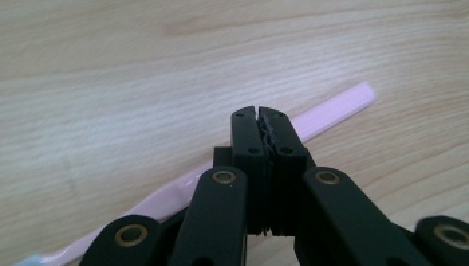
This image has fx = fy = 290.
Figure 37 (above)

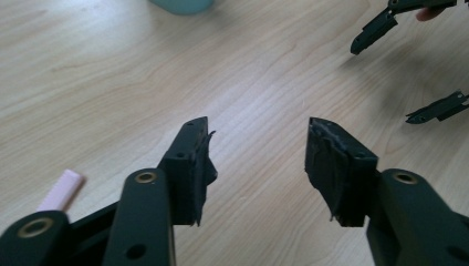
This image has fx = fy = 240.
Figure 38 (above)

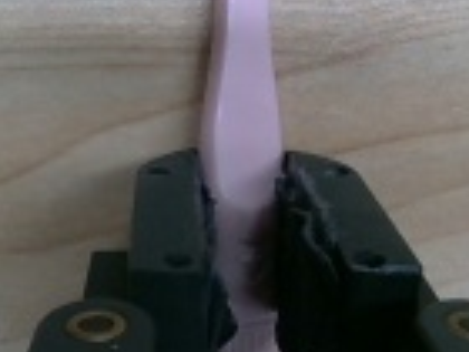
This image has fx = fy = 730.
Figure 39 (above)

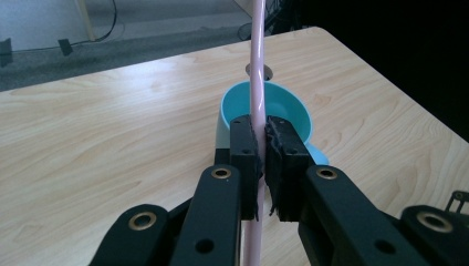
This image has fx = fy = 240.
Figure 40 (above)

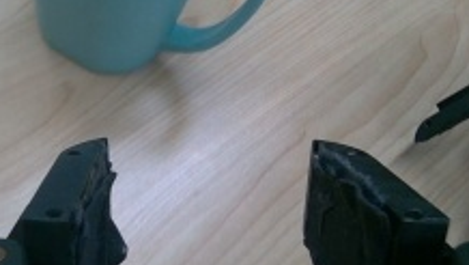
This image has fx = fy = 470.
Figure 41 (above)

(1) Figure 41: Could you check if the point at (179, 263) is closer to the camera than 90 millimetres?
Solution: nope
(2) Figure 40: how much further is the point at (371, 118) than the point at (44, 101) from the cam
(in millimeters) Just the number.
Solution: 103
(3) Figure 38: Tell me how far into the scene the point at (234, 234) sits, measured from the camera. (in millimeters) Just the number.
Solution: 161
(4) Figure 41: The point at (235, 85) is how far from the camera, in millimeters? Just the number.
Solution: 273
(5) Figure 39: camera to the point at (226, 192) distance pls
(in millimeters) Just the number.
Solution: 93
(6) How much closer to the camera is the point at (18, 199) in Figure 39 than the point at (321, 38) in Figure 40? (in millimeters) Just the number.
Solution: 445
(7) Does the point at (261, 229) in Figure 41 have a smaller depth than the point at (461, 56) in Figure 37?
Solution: nope
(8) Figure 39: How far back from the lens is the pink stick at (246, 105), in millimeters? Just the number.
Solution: 100
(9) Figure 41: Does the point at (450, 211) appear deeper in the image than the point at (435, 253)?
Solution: yep
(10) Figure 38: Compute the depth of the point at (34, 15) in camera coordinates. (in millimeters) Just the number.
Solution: 199
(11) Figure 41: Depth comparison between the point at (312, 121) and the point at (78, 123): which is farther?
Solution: point at (312, 121)
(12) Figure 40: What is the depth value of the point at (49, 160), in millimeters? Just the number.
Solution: 258
